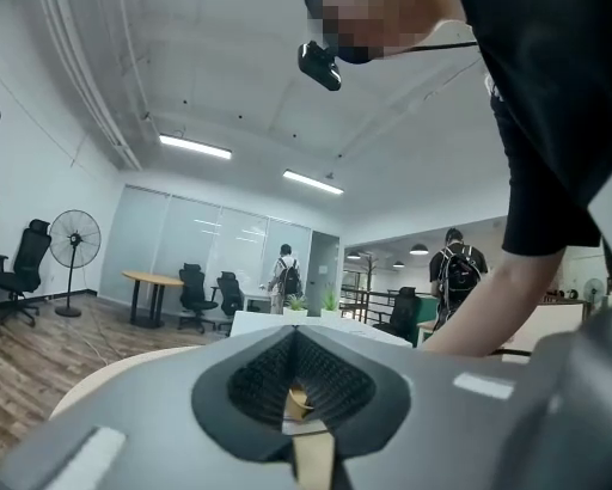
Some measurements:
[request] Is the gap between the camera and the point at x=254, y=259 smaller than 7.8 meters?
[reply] Yes.
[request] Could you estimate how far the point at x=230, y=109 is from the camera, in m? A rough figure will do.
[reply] Maybe 2.7 meters.
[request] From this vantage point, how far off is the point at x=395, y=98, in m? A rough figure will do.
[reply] I'd estimate 2.2 meters.
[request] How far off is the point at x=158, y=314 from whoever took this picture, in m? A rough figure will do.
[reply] 2.4 meters or so.
